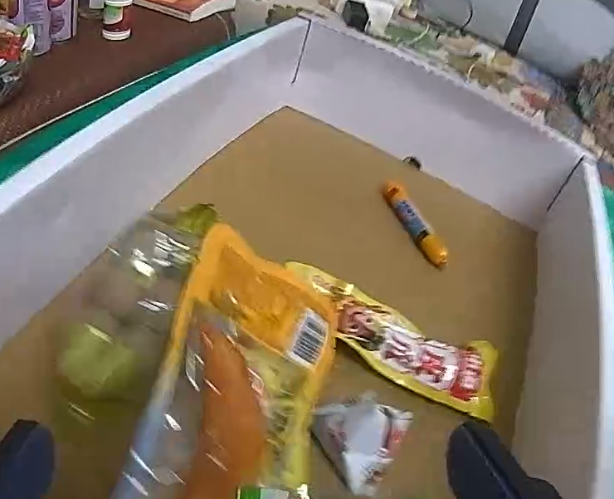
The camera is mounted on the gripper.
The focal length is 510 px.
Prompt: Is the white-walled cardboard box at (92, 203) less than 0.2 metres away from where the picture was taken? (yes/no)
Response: No.

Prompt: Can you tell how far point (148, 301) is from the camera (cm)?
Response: About 22.0 centimetres.

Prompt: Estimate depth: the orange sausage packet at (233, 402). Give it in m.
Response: About 0.210 metres.

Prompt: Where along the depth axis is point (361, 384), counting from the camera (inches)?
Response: About 11.7 inches.

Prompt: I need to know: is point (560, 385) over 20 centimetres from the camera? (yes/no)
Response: Yes.

